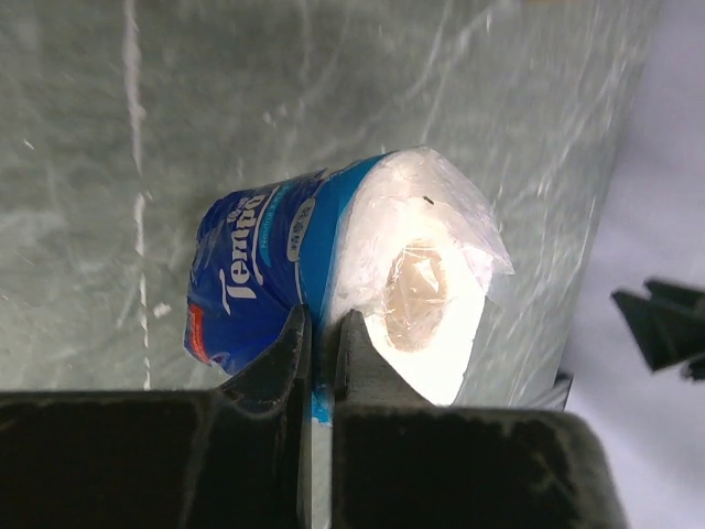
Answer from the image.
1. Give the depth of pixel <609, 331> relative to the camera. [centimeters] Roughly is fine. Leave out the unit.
66
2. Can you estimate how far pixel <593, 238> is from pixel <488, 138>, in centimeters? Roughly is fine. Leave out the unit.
32
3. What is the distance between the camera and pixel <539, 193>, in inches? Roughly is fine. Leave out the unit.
18
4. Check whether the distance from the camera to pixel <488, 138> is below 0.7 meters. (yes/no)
yes
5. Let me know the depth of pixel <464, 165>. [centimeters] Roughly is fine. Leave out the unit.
37
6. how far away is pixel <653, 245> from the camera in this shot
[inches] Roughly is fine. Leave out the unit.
24
